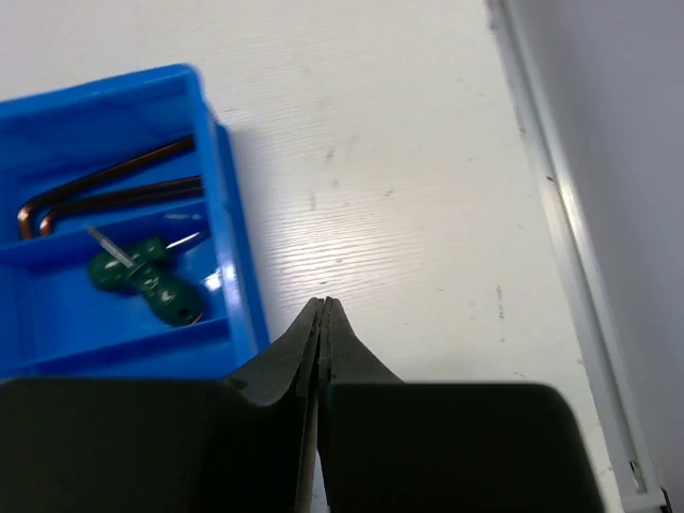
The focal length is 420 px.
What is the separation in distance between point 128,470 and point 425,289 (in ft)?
1.040

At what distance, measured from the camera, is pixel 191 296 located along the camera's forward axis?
1.018 feet

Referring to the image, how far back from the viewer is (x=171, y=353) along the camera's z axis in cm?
32.7

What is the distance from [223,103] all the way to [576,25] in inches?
11.97

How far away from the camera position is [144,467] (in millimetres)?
30

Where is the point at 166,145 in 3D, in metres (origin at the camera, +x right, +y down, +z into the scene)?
(-0.148, -0.098, 0.349)

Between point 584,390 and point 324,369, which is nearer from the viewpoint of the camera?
point 324,369

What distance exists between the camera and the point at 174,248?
0.339 m

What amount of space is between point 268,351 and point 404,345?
0.246m

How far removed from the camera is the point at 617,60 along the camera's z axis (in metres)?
0.310

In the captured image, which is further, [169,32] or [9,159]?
[169,32]

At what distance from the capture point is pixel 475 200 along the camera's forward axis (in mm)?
346

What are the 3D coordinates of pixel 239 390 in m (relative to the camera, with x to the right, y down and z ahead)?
(-0.017, 0.021, 0.070)

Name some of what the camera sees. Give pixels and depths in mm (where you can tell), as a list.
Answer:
- tray [230,214]
- hex keys [111,200]: 343 mm

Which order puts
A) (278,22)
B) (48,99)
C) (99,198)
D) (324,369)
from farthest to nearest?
(278,22), (99,198), (48,99), (324,369)

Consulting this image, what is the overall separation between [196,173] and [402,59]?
20.5cm

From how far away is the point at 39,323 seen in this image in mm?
332

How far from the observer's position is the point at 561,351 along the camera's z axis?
1.069 ft
